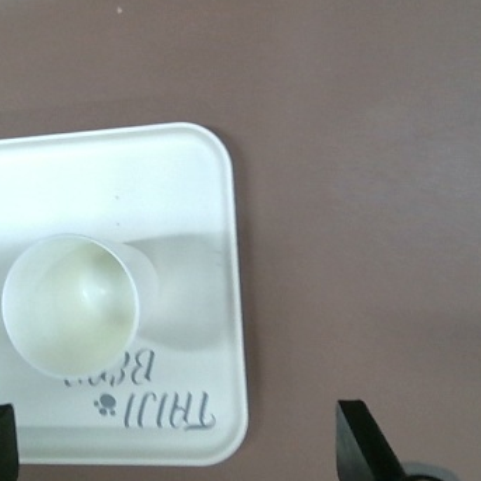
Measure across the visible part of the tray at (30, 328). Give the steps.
Real size ~ 22.4 cm
Endpoints: (19, 139), (39, 462)
Apparent size = sqrt((39 - 19)**2 + (462 - 139)**2) = 324 px
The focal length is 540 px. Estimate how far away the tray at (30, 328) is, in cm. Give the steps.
Depth = focal length * real size / apparent size = 540 * 22.4 / 324 = 37.3 cm
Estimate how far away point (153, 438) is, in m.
0.36
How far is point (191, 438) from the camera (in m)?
0.36
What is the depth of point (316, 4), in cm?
34.7
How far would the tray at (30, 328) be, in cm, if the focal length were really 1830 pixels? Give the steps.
Depth = focal length * real size / apparent size = 1830 * 22.4 / 324 = 126.5 cm
